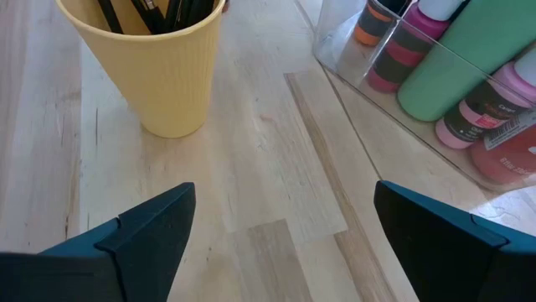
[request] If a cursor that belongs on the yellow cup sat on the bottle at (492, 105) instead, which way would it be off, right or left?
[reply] right
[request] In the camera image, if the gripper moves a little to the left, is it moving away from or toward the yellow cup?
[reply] toward
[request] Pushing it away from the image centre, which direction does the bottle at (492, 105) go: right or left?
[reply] right
